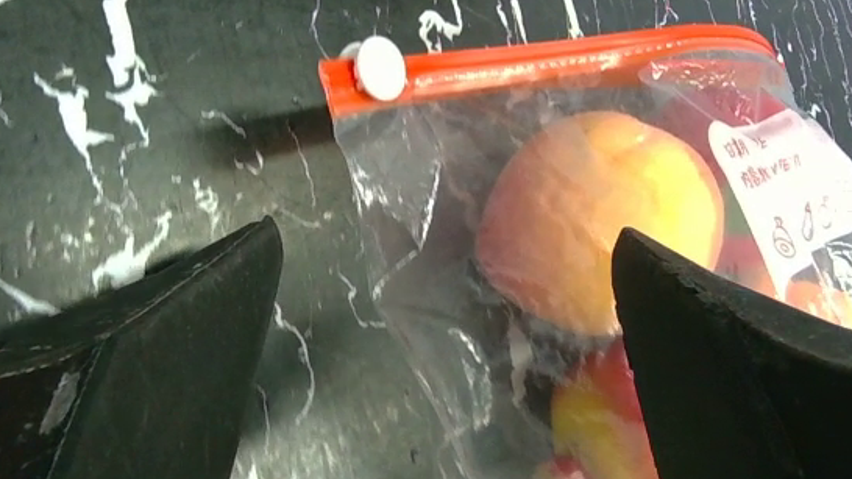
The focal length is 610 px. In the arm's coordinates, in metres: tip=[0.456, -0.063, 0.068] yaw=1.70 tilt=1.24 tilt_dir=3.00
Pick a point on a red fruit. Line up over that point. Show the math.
Red fruit: pixel (601, 475)
Where the gripper would land: (341, 264)
Error right in the picture ≈ 0.072 m
Error up in the picture ≈ -0.062 m
Picture right, in the arm's axes = (cos(yaw), sin(yaw)) = (cos(1.70), sin(1.70)) = (-0.129, 0.992)
Picture up, in the arm's axes = (-sin(yaw), cos(yaw)) = (-0.992, -0.129)
Move = error right × picture right + error up × picture up = 0.072 × (-0.129, 0.992) + (-0.062) × (-0.992, -0.129) = (0.052, 0.079) m
Target = tip + move = (0.456, -0.063) + (0.052, 0.079) = (0.508, 0.016) m
Length of the move = √(0.052² + 0.079²) = 0.095 m
Lined up already (within 0.02 m)? 0.095 ≥ 0.02, so no
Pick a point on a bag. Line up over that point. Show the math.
Bag: pixel (676, 99)
Where the gripper would land: (341, 264)
Error right in the picture ≈ 0.080 m
Error up in the picture ≈ 0.053 m
Picture right, in the arm's axes = (cos(yaw), sin(yaw)) = (cos(1.70), sin(1.70)) = (-0.129, 0.992)
Picture up, in the arm's axes = (-sin(yaw), cos(yaw)) = (-0.992, -0.129)
Move = error right × picture right + error up × picture up = 0.080 × (-0.129, 0.992) + 0.053 × (-0.992, -0.129) = (-0.063, 0.073) m
Target = tip + move = (0.456, -0.063) + (-0.063, 0.073) = (0.393, 0.010) m
Length of the move = √((-0.063)² + 0.073²) = 0.096 m
Lined up already (within 0.02 m)? 0.096 ≥ 0.02, so no
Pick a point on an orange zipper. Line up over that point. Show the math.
Orange zipper: pixel (604, 60)
Where the gripper would land: (341, 264)
Error right in the picture ≈ 0.055 m
Error up in the picture ≈ 0.062 m
Picture right, in the arm's axes = (cos(yaw), sin(yaw)) = (cos(1.70), sin(1.70)) = (-0.129, 0.992)
Picture up, in the arm's axes = (-sin(yaw), cos(yaw)) = (-0.992, -0.129)
Move = error right × picture right + error up × picture up = 0.055 × (-0.129, 0.992) + 0.062 × (-0.992, -0.129) = (-0.069, 0.047) m
Target = tip + move = (0.456, -0.063) + (-0.069, 0.047) = (0.387, -0.016) m
Length of the move = √((-0.069)² + 0.047²) = 0.083 m
Lined up already (within 0.02 m)? 0.083 ≥ 0.02, so no
